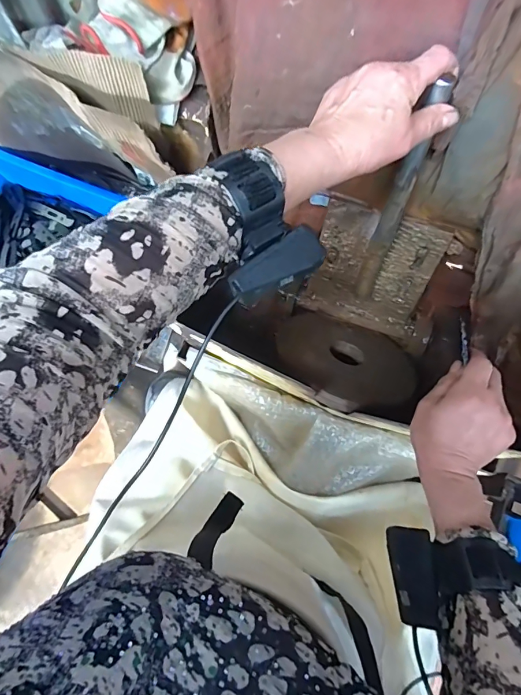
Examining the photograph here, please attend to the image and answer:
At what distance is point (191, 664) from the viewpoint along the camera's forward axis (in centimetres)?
19.4

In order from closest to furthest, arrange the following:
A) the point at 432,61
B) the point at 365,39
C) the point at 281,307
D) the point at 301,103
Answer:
the point at 432,61 → the point at 365,39 → the point at 301,103 → the point at 281,307

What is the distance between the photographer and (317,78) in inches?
15.00

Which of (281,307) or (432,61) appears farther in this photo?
(281,307)

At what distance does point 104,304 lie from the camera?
8.78 inches

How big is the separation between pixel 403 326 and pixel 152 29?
19.06 inches

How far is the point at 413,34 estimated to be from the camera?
0.339 metres

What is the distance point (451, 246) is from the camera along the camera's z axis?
1.625 ft

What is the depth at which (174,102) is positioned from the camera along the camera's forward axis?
0.480 meters

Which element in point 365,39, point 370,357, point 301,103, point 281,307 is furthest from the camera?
point 281,307

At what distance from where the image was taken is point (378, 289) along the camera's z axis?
21.98 inches

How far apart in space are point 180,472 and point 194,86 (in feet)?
1.624

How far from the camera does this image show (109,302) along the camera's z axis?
0.224m

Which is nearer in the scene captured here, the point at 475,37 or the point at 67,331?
the point at 67,331

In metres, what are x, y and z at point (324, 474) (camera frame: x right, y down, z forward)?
(0.090, 0.178, 0.562)

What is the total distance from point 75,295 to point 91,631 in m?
0.163

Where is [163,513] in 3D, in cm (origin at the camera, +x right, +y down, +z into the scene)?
(-11.9, 20.4, 49.3)

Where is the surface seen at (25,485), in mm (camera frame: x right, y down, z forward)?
(-105, 61, 178)

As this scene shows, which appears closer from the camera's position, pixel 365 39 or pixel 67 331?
pixel 67 331

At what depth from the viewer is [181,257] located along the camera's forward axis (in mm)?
242

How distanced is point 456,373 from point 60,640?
0.371m

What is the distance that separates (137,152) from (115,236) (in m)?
0.327

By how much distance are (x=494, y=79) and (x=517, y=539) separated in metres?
0.563
